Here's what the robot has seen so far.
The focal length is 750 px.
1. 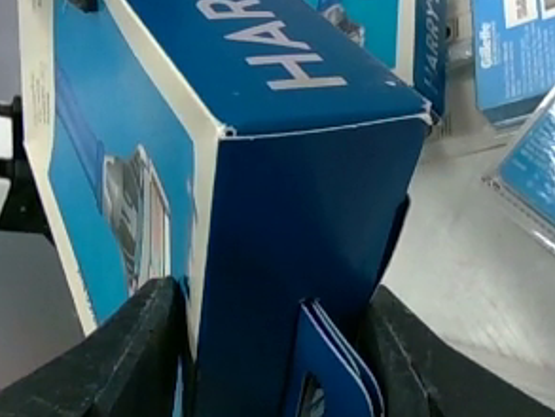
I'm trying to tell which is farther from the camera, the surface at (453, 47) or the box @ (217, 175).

the surface at (453, 47)

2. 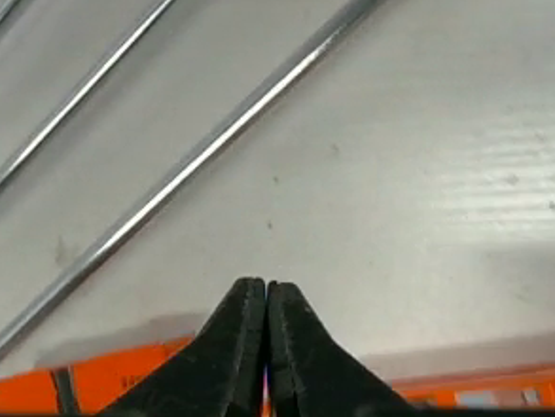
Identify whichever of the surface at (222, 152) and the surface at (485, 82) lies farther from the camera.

the surface at (222, 152)

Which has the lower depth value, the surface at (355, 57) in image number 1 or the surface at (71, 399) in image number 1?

the surface at (71, 399) in image number 1

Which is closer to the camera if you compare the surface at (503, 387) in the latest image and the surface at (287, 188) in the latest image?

the surface at (503, 387) in the latest image

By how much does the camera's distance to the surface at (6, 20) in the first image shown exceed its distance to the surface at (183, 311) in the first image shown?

59.1 cm

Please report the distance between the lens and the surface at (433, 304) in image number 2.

26.8 cm

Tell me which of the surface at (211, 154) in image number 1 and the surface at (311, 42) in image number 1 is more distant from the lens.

the surface at (311, 42) in image number 1

